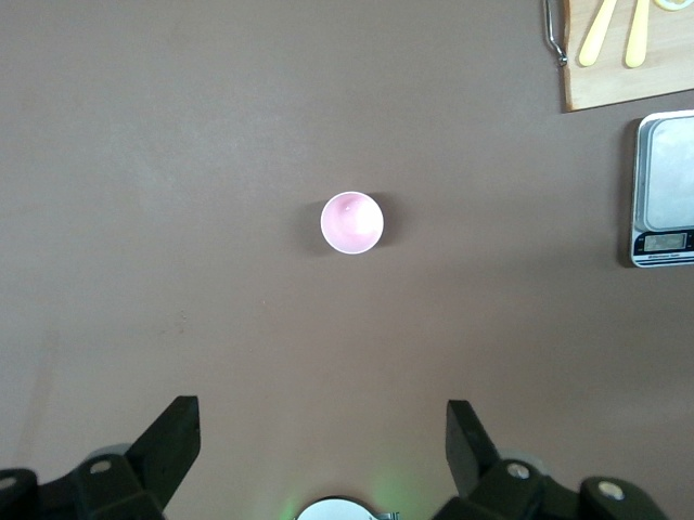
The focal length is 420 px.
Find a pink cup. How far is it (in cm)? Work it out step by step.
Position in the image: (350, 217)
Edges: (321, 223), (383, 223)
Apparent size = 383 - 321 = 62 px
Actual size: about 8.2 cm
Depth = focal length * actual size / apparent size = 420 * 8.2 / 62 = 55.5 cm
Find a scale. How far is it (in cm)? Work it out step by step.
Position in the image: (664, 167)
Edges: (662, 113), (662, 265)
Apparent size = 265 - 113 = 152 px
Actual size: about 20.3 cm
Depth = focal length * actual size / apparent size = 420 * 20.3 / 152 = 56.1 cm
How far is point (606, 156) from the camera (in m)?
0.57
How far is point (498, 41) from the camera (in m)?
0.54
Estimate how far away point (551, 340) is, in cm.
63.1
